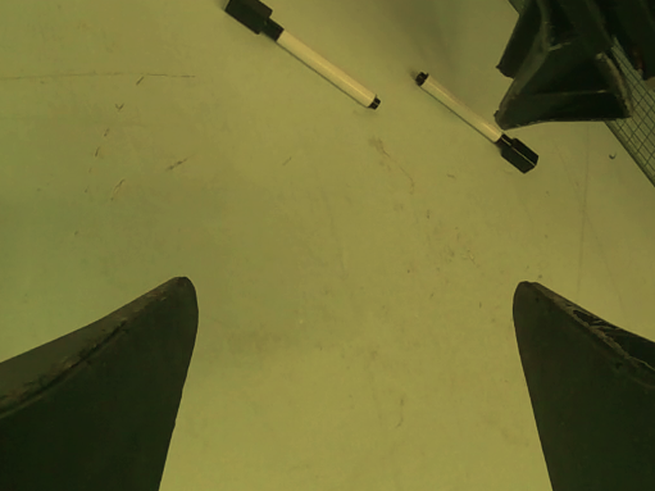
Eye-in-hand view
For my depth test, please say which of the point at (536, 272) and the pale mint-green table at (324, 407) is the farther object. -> The point at (536, 272)
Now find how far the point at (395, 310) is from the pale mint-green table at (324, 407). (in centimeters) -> 6.6 cm
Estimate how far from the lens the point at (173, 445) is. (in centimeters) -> 23.1 cm
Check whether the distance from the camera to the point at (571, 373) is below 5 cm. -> Nope
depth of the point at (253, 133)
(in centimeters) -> 29.6 cm
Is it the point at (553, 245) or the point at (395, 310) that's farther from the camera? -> The point at (553, 245)
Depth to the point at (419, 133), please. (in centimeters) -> 35.2 cm
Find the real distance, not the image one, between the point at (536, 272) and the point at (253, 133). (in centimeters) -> 20.5 cm
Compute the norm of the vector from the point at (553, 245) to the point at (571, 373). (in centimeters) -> 29.1 cm
